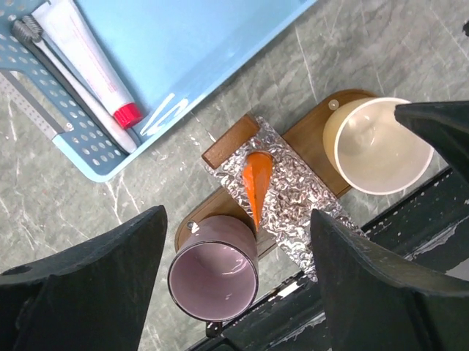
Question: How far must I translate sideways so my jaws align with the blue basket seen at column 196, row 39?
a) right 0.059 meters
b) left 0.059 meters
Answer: b

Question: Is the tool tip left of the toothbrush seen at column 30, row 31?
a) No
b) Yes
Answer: a

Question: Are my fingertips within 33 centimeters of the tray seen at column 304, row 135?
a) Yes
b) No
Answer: a

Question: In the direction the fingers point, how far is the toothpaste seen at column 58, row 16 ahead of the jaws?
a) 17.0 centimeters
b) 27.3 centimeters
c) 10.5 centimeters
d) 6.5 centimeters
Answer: b

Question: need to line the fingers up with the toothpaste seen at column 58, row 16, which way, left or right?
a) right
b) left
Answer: b

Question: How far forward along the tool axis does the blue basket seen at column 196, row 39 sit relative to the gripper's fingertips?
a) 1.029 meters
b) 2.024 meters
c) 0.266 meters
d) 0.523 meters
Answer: c

